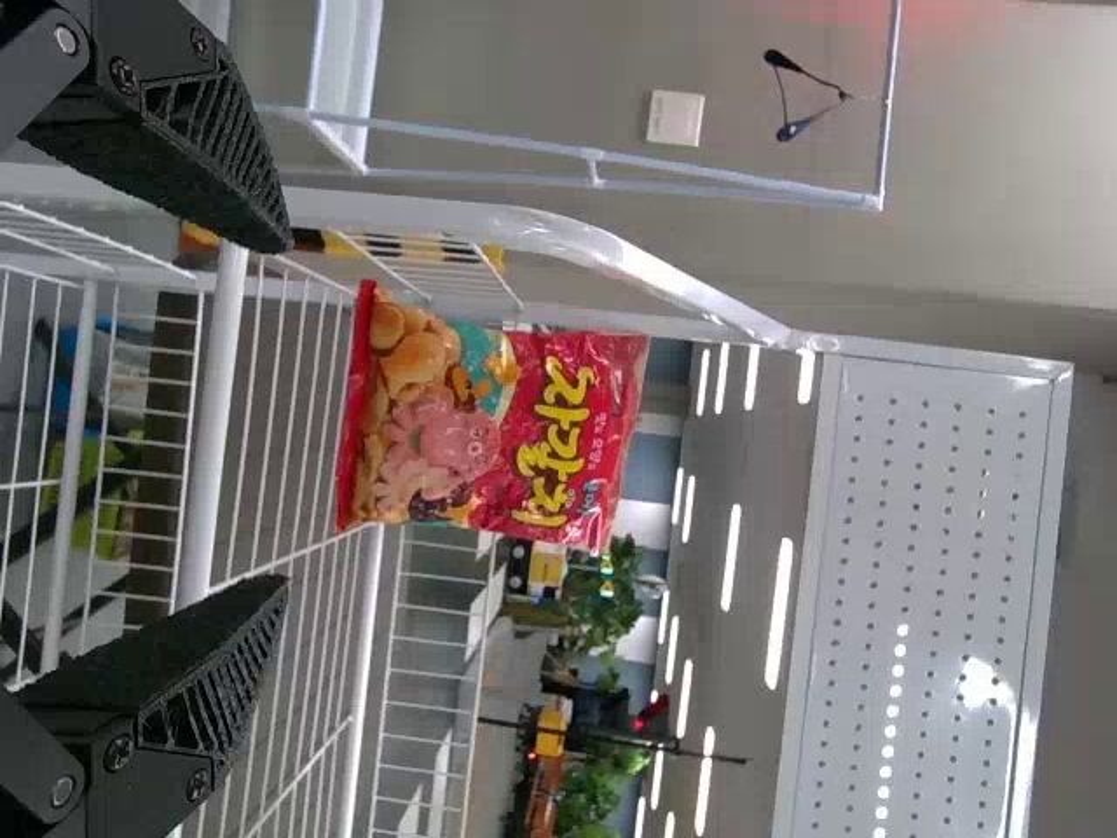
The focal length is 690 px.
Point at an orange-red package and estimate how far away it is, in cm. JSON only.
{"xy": [479, 428], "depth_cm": 47.2}
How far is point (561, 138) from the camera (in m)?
1.591
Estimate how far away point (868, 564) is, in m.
0.532
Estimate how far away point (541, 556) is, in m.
8.138
